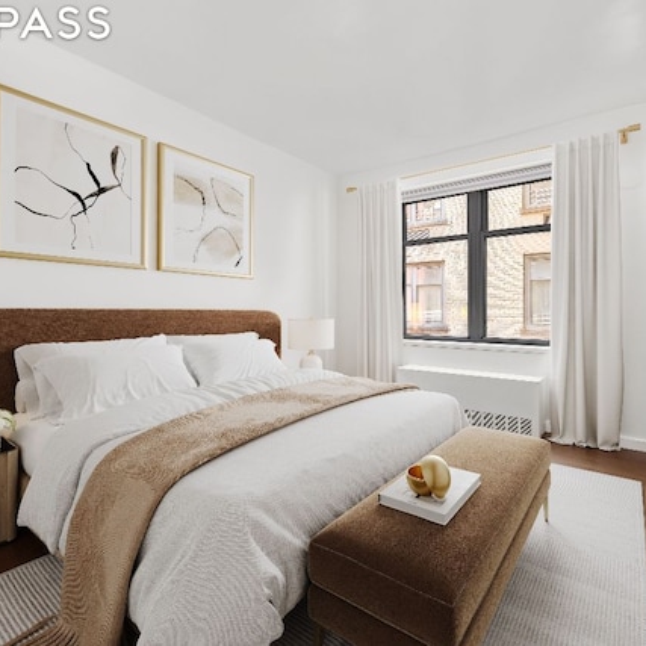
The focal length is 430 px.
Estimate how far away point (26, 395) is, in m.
2.254
